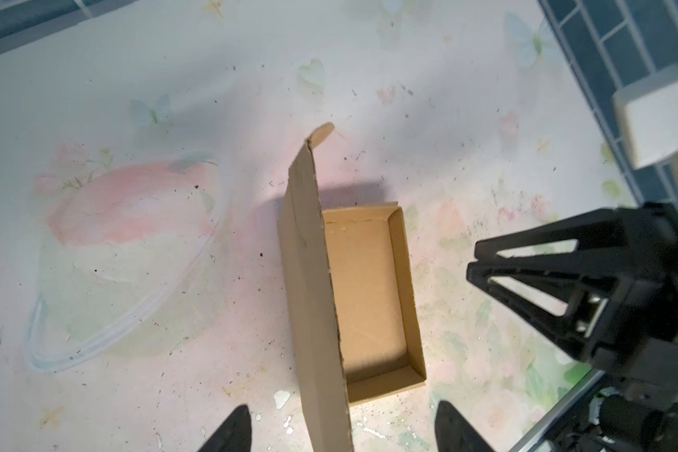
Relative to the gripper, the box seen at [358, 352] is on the right.
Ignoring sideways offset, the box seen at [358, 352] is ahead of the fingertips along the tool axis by 19.7 centimetres.
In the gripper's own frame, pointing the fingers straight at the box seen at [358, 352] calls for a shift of 2.5 centimetres right and 16.8 centimetres down.
